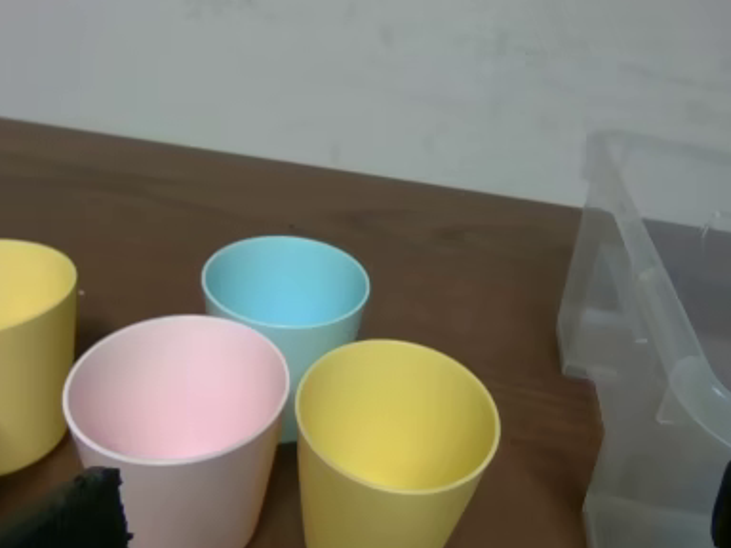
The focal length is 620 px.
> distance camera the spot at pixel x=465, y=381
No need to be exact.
That's 24 cm.
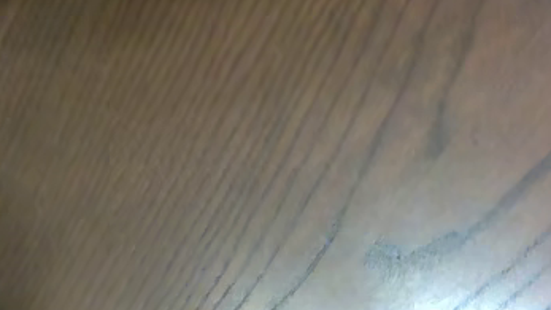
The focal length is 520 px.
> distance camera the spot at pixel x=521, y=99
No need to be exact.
That's 23 cm.
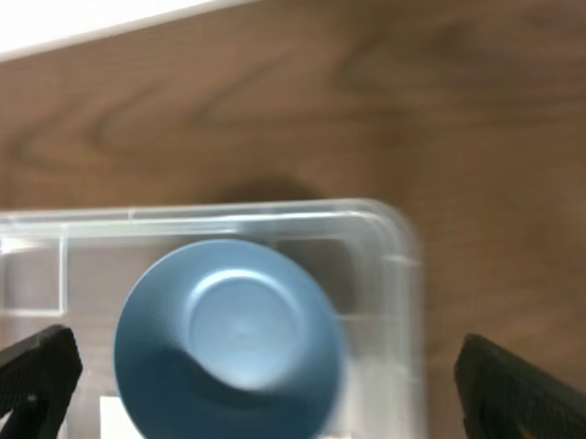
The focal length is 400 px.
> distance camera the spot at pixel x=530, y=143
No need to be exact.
That's 33 cm.
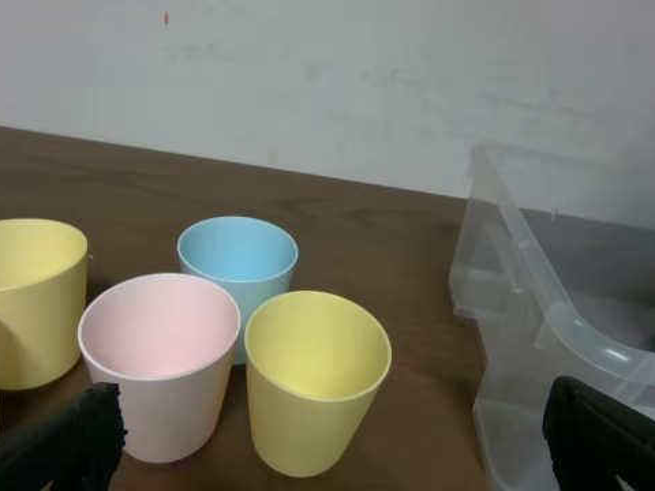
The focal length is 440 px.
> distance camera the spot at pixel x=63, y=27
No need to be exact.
That's 52 cm.
